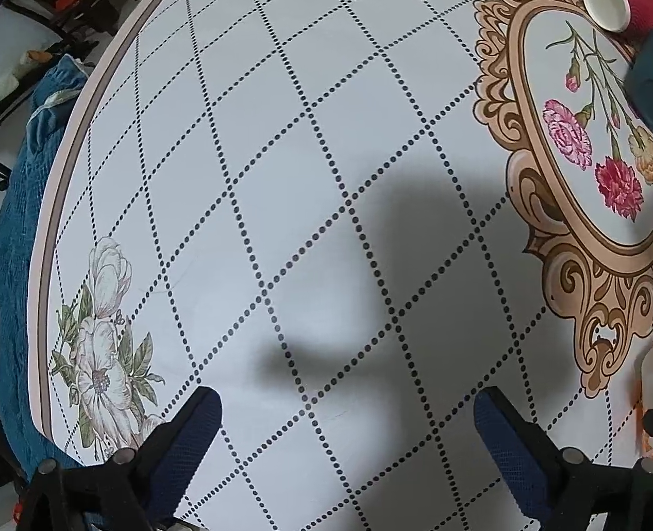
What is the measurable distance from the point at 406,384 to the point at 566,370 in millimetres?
101

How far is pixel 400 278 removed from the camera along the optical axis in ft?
0.525

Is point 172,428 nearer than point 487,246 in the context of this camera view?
Yes

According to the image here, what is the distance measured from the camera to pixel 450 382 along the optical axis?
15.1 cm

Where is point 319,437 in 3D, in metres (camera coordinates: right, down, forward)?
(-0.005, 0.095, 0.158)

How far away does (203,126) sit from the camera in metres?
0.186

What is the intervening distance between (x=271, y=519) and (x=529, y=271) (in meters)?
0.224

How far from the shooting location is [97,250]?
0.192 m

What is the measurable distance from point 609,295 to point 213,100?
0.956 feet

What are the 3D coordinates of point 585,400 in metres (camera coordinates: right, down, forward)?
(0.162, 0.080, 0.135)

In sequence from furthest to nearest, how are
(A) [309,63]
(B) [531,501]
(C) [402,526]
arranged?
1. (A) [309,63]
2. (C) [402,526]
3. (B) [531,501]

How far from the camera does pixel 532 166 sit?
0.507ft

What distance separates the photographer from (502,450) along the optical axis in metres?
0.075

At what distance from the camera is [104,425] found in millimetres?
181

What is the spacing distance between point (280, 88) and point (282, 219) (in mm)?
91

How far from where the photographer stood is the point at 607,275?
0.461 feet

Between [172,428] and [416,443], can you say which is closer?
[172,428]

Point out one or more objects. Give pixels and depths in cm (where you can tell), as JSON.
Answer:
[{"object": "patterned tablecloth", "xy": [291, 152], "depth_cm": 17.5}, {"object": "red paper cup", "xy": [632, 0]}]
